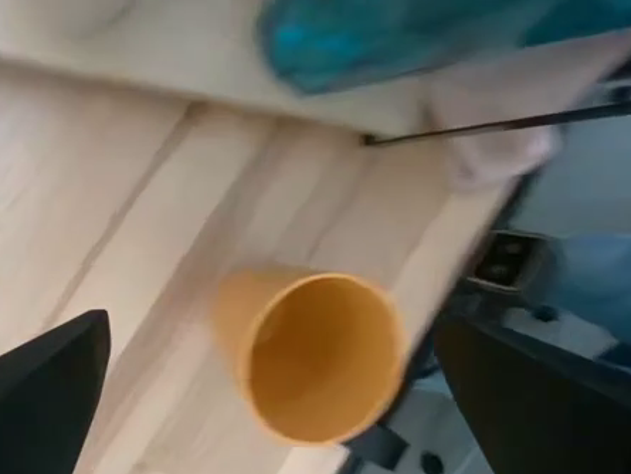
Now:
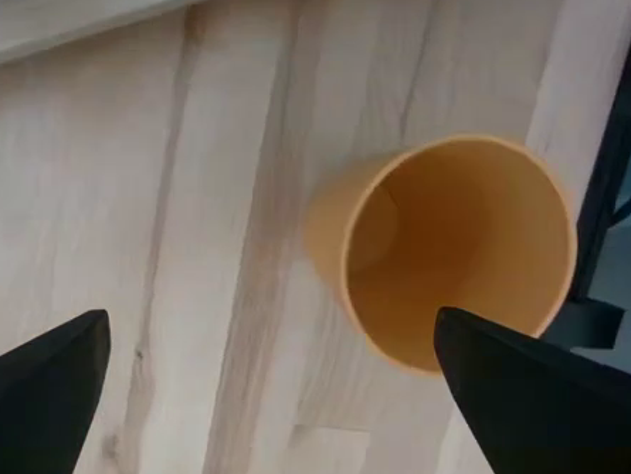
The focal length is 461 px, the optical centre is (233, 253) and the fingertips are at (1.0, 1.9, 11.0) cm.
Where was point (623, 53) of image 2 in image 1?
[461, 265]
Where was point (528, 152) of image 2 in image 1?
[387, 306]
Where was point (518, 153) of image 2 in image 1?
[381, 304]
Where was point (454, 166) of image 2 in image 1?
[342, 296]
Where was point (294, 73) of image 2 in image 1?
[252, 178]
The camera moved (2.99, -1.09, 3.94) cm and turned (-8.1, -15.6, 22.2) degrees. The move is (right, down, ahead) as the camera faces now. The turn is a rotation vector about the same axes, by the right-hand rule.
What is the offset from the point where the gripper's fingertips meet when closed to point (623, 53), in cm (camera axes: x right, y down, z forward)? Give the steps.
In image 1: (461, 265)
Lens distortion: small
Corrected for the turn = (461, 265) rotated by (8.1, 15.6, -22.2) degrees = (621, 61)
Shift in y = 61 - 53 = 8 px, too small to triangulate
Estimated depth ≈ 24.0 cm
Right of the camera ≈ 20.6 cm
Down from the camera ≈ -10.6 cm
From the fingertips = (right, down, depth) - fingertips = (20.6, -10.6, 24.0) - (1.0, 1.9, 11.0) = (19.6, -12.5, 13.0) cm
Is that point where the fingertips would close? no
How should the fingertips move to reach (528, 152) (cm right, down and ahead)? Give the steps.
In image 1: (387, 306)
Lens distortion: small, but the parallax is too slight for a reliable depth
Estimated depth ≈ 13.8 cm
Right of the camera = (x - centre x) × depth / focal length = (528 - 233) × 13.8 / 461 = 8.8 cm
Down from the camera = (y - centre y) × depth / focal length = (152 - 253) × 13.8 / 461 = -3.0 cm
From the fingertips = (right, down, depth) - fingertips = (8.8, -3.0, 13.8) - (1.0, 1.9, 11.0) = (7.8, -4.9, 2.8) cm
Is that point where the fingertips would close? no
